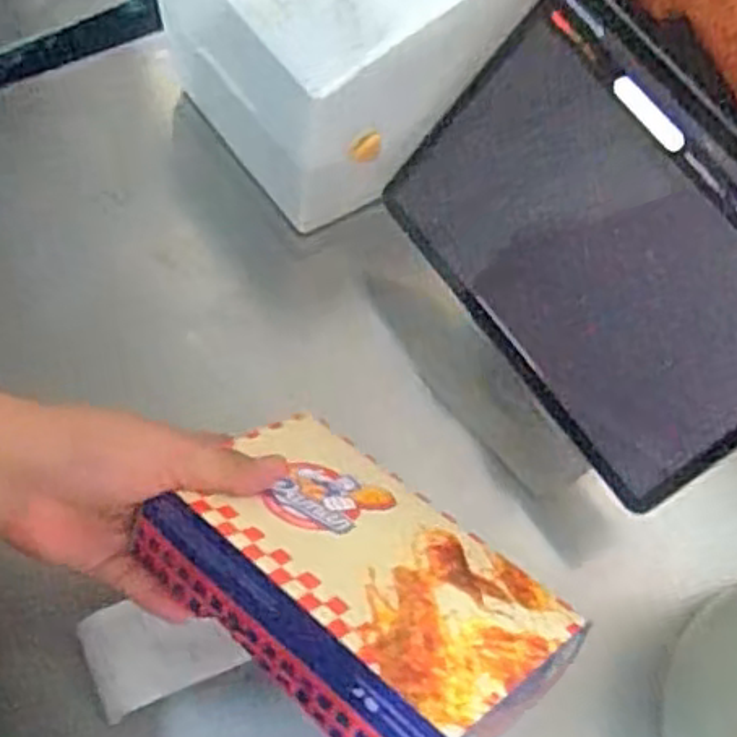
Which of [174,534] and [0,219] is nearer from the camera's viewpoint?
[174,534]

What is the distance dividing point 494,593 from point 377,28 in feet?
1.006

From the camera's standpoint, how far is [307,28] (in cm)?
53.8

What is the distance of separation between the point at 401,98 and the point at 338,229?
4.40 inches

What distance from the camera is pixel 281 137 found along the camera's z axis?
0.594m

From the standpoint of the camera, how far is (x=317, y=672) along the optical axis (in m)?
0.378

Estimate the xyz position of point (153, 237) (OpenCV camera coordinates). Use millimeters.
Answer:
(-145, -86, 634)

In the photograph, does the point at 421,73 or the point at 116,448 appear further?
the point at 421,73

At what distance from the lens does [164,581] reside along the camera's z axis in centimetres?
42.4

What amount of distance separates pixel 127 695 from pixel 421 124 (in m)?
0.371

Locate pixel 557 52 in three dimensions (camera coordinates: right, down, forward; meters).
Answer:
(0.100, -0.169, 0.549)

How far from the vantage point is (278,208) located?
64.3cm

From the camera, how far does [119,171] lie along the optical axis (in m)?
0.641

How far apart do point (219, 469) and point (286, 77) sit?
0.249 meters

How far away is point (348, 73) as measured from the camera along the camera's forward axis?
53.3 centimetres

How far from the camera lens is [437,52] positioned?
550mm

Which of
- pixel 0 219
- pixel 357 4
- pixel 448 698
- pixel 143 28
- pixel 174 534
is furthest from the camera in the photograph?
pixel 143 28

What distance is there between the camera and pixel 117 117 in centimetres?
65.7

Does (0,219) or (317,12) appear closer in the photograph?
(317,12)

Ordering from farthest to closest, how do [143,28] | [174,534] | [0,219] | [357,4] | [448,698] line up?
1. [143,28]
2. [0,219]
3. [357,4]
4. [174,534]
5. [448,698]

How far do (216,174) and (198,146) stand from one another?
2.8 cm

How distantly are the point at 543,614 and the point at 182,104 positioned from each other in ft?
1.473

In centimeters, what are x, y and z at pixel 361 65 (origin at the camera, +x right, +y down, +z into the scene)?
(-0.7, -16.1, 53.2)
